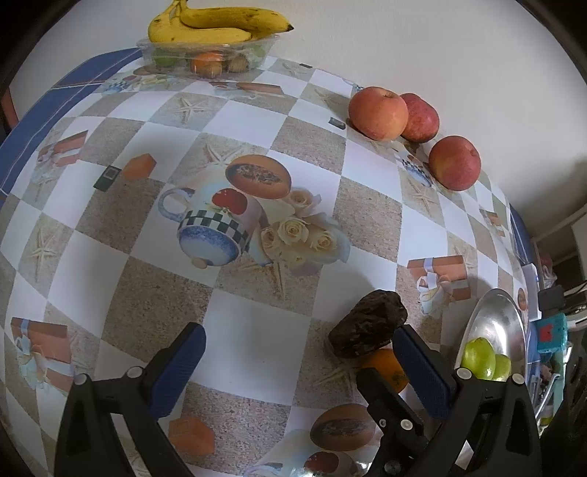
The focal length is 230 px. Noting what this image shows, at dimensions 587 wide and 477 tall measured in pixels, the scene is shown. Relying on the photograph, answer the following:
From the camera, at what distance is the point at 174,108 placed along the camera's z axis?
0.170 meters

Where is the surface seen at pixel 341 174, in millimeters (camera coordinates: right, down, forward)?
(39, -76, 191)

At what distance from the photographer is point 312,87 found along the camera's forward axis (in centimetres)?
25.1

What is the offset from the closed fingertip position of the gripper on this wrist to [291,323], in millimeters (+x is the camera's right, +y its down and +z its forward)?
(-3, 7, 12)

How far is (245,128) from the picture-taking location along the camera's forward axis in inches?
7.16

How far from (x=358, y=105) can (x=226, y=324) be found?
250 mm

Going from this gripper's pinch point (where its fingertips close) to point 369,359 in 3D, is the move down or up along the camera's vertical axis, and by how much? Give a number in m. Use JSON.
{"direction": "down", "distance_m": 0.031}

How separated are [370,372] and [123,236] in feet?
0.608

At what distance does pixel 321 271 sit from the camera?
160mm

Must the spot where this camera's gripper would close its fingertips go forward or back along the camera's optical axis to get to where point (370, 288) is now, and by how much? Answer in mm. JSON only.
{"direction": "forward", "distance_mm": 36}

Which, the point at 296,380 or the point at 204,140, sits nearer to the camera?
the point at 296,380

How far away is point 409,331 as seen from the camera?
0.322ft

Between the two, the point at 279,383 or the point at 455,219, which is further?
the point at 455,219

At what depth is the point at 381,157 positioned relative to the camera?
221mm

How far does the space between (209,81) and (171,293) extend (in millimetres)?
255

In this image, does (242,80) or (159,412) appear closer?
(159,412)

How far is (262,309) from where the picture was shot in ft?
0.459

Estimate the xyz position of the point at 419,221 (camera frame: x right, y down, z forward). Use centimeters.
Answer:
(12.3, -3.7, 20.2)

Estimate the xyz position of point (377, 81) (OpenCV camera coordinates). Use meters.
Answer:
(0.135, -0.297, 0.276)

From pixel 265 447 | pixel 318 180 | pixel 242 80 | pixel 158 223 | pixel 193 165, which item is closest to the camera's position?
pixel 265 447

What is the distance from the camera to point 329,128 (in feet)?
0.701

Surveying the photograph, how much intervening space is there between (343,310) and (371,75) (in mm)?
369

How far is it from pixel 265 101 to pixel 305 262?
18.9 cm

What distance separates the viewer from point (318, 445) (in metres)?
0.115

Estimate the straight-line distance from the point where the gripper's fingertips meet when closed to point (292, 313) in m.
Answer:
0.015

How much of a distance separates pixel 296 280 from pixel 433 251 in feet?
0.475

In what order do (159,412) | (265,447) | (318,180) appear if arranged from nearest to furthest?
(159,412), (265,447), (318,180)
